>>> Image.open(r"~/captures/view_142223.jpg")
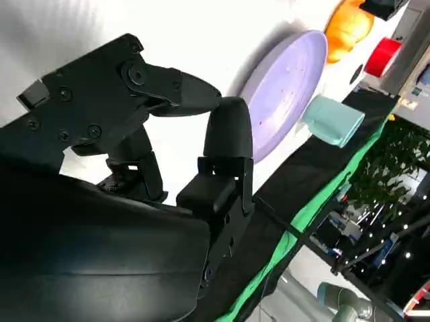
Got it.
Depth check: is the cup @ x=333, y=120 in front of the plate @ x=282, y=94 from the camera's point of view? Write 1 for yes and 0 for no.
0
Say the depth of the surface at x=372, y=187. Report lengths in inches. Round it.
156 in
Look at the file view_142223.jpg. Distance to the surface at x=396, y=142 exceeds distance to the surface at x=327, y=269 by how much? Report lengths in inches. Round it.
88 in
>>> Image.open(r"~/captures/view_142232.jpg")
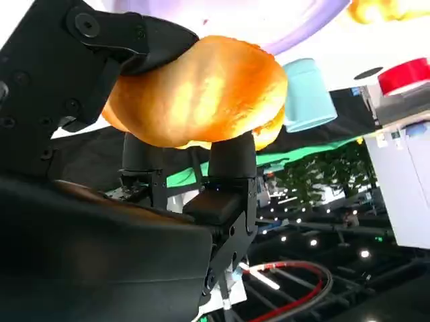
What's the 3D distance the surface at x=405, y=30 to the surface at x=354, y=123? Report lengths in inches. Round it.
24 in
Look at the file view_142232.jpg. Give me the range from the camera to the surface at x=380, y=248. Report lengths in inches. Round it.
196 in
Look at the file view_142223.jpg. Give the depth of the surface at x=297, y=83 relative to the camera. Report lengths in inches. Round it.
15 in
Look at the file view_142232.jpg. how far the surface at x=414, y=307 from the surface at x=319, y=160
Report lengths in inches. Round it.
84 in
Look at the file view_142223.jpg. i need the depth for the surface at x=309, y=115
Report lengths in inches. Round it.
21 in
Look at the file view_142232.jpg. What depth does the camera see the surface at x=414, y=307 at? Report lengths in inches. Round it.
117 in
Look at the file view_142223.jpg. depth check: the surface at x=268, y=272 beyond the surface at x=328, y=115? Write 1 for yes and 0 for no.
1
